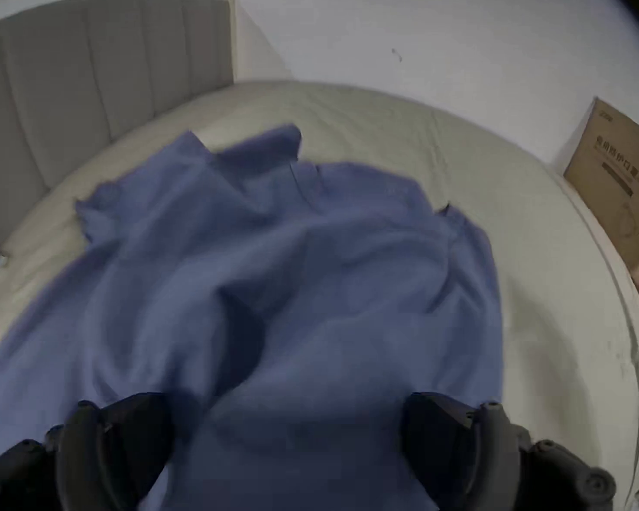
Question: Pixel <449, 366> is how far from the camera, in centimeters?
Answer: 14.0 cm

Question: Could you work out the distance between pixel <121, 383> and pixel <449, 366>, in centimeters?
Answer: 20.9 cm

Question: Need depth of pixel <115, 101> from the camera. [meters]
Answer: 0.312 m

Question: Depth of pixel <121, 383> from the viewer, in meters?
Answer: 0.099 m

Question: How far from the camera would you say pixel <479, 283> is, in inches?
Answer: 7.2 in

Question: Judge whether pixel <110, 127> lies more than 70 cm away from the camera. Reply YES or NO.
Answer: NO

